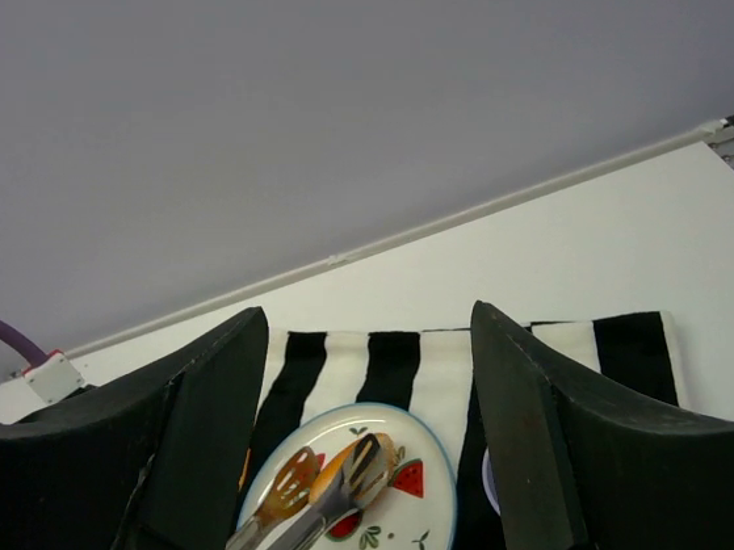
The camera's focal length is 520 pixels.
the white plate at pixel (x=407, y=529) range from camera: 0.415 metres
the white plate at pixel (x=407, y=529) sideways correction: 0.023 metres right
